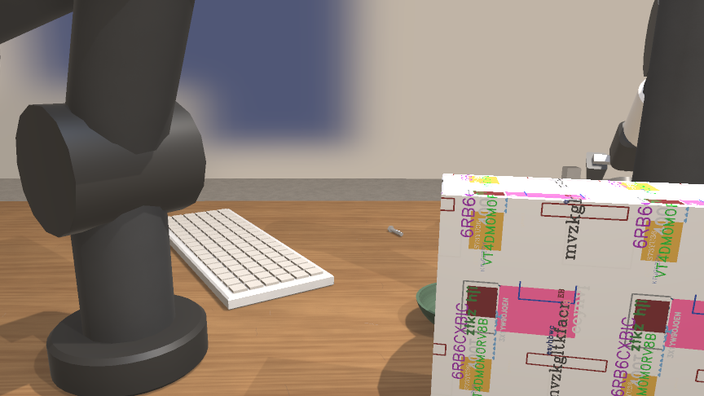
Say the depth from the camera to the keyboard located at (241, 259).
65.2 centimeters
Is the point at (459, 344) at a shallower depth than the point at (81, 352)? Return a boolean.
true
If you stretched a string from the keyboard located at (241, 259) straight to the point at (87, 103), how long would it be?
33.2 centimeters
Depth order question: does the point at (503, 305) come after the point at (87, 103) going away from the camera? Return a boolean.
false
